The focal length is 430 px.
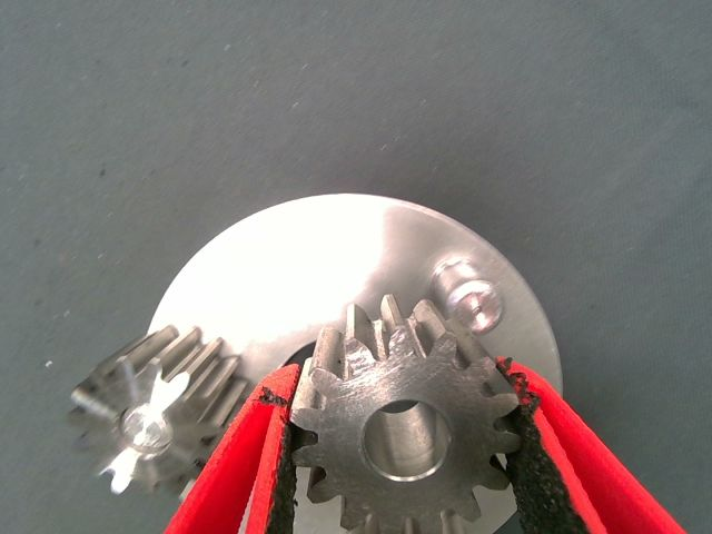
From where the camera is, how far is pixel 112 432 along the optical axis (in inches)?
4.35

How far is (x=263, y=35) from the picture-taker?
0.119m

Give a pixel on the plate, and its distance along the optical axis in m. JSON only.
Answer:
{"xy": [289, 267], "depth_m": 0.126}

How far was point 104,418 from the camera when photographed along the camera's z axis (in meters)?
0.111

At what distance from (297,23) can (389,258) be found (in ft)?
0.233

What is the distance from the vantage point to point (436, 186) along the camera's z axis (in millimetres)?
128

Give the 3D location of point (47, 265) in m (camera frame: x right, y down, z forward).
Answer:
(-0.100, 0.001, 0.134)

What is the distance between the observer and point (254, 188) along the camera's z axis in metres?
0.128

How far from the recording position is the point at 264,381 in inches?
3.34

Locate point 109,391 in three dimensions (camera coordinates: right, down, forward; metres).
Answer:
(-0.066, 0.034, 0.110)

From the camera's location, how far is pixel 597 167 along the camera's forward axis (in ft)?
0.415

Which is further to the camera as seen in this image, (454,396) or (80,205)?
(80,205)

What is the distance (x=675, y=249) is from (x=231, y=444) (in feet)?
0.455

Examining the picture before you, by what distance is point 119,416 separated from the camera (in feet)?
0.363

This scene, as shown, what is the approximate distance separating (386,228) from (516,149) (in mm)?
45

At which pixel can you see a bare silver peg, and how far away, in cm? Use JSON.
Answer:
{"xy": [467, 298], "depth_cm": 12.5}

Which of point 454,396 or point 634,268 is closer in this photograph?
point 454,396

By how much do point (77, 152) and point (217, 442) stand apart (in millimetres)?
94

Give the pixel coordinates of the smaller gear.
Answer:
[406,428]

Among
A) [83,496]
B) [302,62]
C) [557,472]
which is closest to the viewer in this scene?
[557,472]
